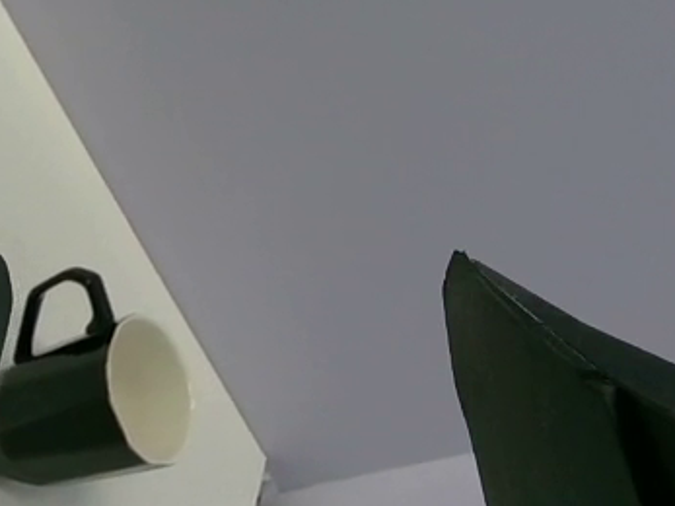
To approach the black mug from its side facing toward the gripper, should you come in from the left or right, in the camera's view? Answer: Right.
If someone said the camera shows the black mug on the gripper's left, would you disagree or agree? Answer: Agree.
